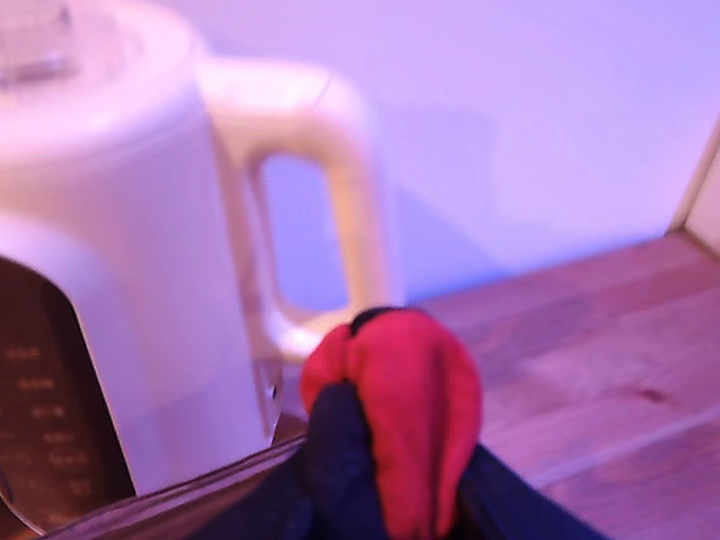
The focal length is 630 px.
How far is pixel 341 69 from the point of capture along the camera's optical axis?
1.263 feet

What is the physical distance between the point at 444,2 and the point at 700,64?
0.237 m

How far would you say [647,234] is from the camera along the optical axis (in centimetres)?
59.4

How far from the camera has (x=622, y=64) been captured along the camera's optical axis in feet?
1.522

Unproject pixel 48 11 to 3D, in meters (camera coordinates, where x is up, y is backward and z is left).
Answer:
(0.100, -0.252, 0.121)

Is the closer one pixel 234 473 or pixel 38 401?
pixel 234 473

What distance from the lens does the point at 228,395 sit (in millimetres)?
298

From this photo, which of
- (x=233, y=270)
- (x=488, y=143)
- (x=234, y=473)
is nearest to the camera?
(x=234, y=473)

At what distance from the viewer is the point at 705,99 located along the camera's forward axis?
1.695ft

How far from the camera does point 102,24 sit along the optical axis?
0.841 feet

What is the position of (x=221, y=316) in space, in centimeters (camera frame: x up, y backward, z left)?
(-2.0, -27.5, 6.0)

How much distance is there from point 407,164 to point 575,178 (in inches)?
6.17

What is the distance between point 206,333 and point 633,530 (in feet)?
0.906

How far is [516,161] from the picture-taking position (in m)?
0.480

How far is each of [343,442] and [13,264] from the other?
0.549ft

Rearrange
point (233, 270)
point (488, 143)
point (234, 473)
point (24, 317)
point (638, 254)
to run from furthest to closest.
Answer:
point (638, 254), point (488, 143), point (233, 270), point (24, 317), point (234, 473)

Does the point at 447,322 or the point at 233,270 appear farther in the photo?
the point at 447,322

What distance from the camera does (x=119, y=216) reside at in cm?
21.8

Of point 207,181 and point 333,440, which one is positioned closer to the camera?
point 333,440

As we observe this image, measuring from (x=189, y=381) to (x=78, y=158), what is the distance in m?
0.112

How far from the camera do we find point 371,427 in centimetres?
9.3

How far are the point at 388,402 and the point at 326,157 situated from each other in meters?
0.163

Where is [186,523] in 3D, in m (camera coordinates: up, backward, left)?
(-0.077, -0.192, 0.053)
